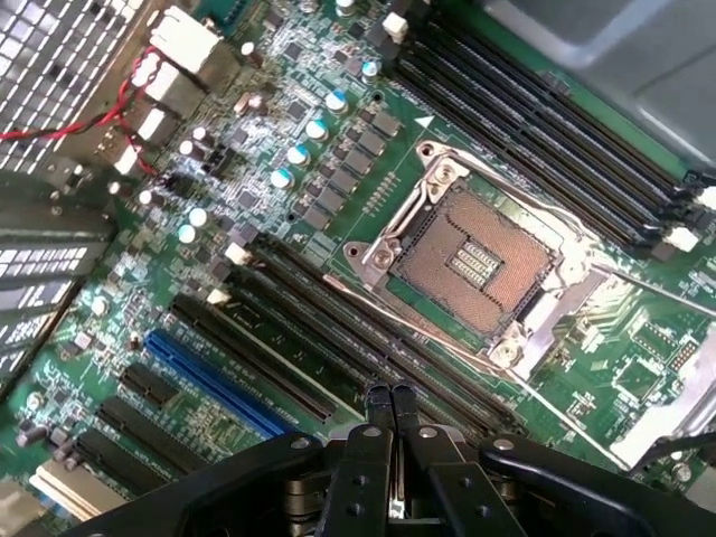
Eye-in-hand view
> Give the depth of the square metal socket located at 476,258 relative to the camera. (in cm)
~19.8 cm
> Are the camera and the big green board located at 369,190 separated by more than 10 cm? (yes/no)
yes
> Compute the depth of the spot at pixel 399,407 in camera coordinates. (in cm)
~13.6 cm
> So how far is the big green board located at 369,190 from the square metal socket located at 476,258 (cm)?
~5.7 cm
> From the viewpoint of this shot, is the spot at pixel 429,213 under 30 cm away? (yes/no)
yes
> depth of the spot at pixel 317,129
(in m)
~0.191 m
